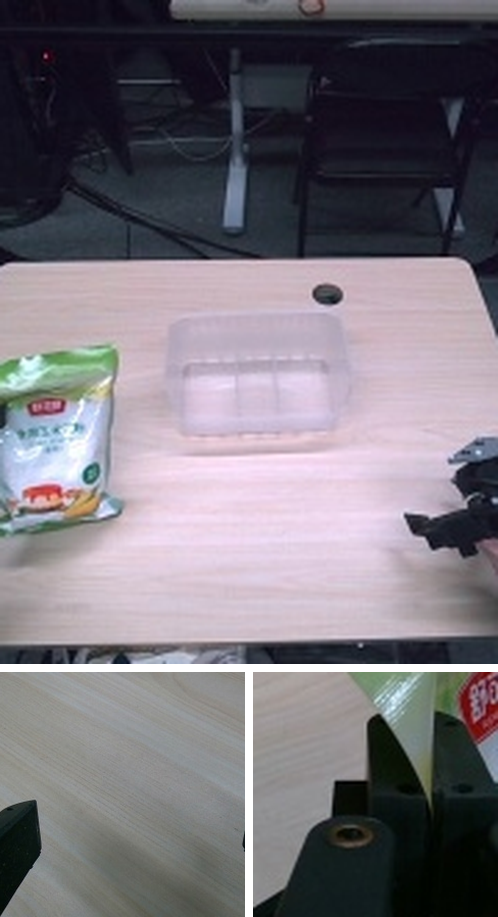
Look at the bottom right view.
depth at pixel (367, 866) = 7 centimeters
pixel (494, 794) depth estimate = 8 centimeters
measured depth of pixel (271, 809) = 28 centimeters
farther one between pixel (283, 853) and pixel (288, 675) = Pixel (288, 675)
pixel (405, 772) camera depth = 9 centimeters
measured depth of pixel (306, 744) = 30 centimeters
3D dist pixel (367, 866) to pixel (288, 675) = 28 centimeters
